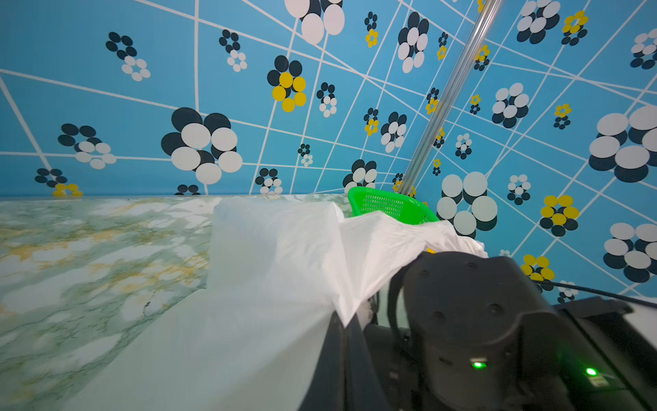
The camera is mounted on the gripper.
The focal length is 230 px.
**How far away does the spot at pixel (288, 194) sit from the point where this was shot, in centimeters? Roughly is fine. Don't use digits.**
seventy-one centimetres

**How far away does the spot at pixel (197, 219) sit from the point where this was shot, in centimeters? Roughly is fine. Don't use digits.**
forty-nine centimetres

**How far away does the spot at pixel (484, 161) sit from the point where this was shot, in centimeters? Roughly is fine. Don't use digits.**
seventy-four centimetres

**How far away does the spot at pixel (441, 200) sit from the point where this was shot, in centimeters? Roughly is fine. Don't use digits.**
eighty-six centimetres

**How far away does the spot at pixel (106, 291) sit from the point where this was shot, in centimeters? Roughly is fine. Don't use digits.**
thirty-two centimetres

